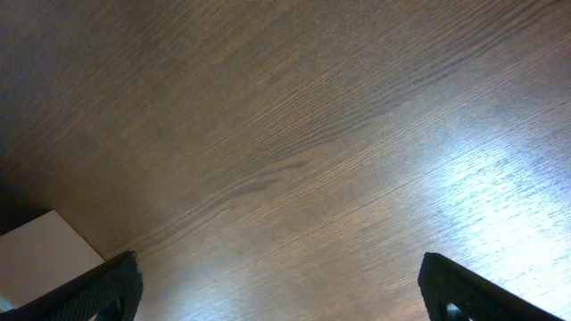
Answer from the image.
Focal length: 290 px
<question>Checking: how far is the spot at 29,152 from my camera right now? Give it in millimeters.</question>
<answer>344 mm.</answer>
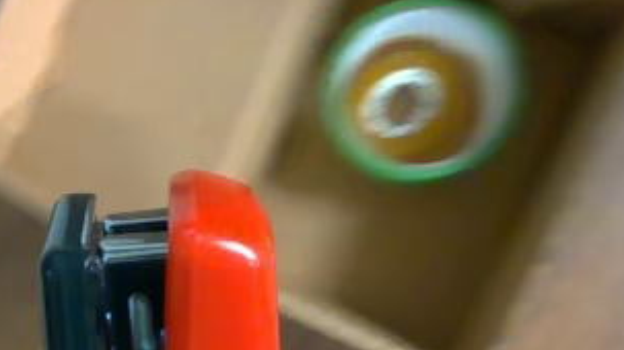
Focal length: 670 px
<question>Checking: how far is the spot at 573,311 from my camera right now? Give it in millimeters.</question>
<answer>383 mm.</answer>
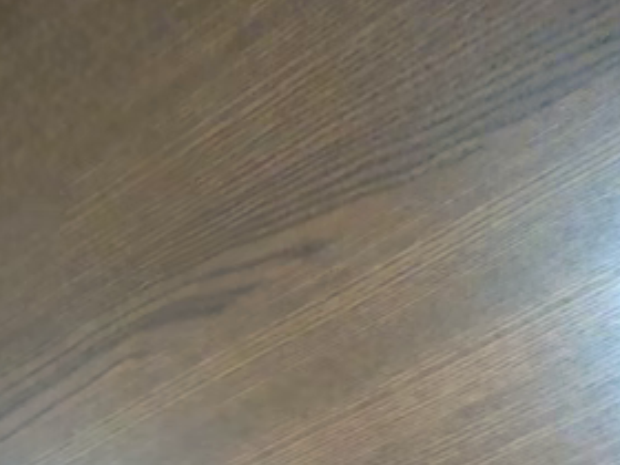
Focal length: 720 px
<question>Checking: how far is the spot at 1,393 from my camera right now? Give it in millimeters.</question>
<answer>340 mm.</answer>
